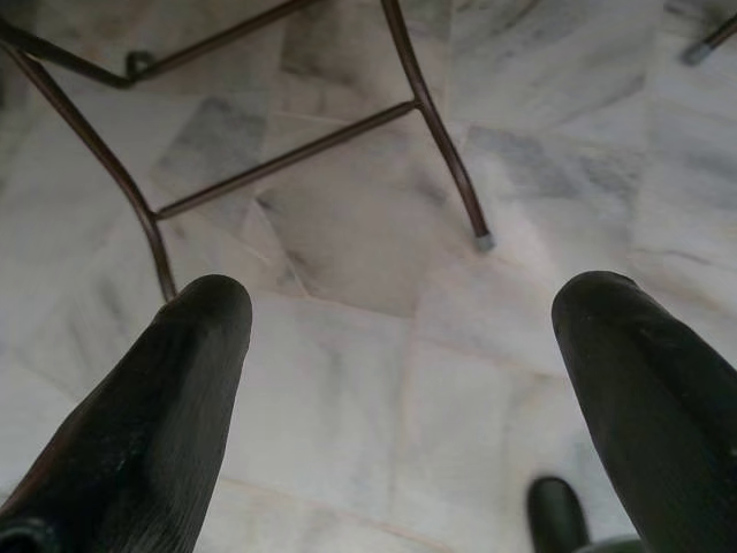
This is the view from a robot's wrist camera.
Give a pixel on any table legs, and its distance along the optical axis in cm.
column 439, row 137, 63.5 cm
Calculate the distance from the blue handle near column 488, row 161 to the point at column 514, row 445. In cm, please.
There isn't a blue handle in this view.
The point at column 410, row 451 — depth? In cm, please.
64.1 cm
